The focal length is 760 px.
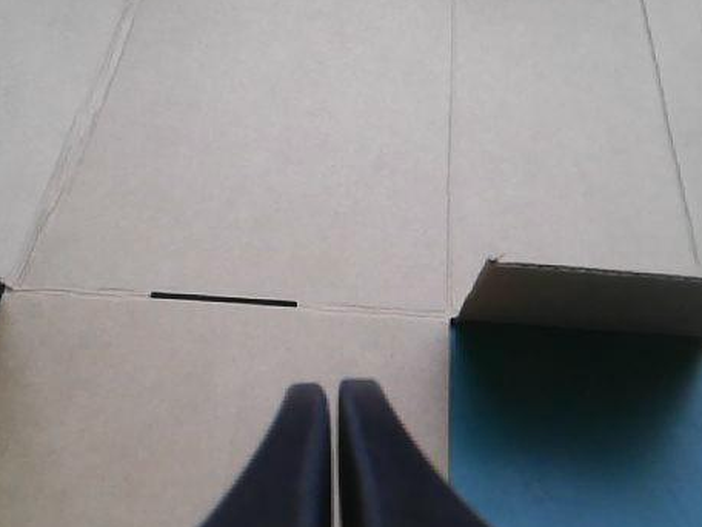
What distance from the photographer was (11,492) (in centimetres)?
26.3

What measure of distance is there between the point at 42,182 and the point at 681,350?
272 millimetres

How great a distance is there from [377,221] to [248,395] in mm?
94

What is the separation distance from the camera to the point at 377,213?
328 mm

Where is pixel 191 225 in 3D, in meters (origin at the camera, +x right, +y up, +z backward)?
(-0.068, 0.016, -0.323)

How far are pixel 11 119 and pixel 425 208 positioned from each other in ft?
0.652

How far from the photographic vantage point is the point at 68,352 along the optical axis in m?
0.290

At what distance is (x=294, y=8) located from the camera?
404 millimetres

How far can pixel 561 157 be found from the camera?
34.6 cm

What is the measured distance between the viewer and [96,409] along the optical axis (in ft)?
0.915

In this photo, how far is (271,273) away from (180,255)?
39 mm

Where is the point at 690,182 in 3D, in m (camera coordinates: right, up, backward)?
(0.148, 0.036, -0.339)

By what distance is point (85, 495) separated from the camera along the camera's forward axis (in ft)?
0.861

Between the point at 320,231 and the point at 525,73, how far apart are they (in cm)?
13.8

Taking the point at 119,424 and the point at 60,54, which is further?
the point at 60,54

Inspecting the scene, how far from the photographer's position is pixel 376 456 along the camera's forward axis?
9.2 centimetres

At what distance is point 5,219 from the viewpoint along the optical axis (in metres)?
0.322

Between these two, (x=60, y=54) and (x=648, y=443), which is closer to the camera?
(x=648, y=443)

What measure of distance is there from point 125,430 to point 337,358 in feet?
0.268

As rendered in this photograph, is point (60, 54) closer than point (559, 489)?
No

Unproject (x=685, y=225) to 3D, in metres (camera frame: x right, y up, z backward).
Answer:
(0.140, 0.016, -0.326)
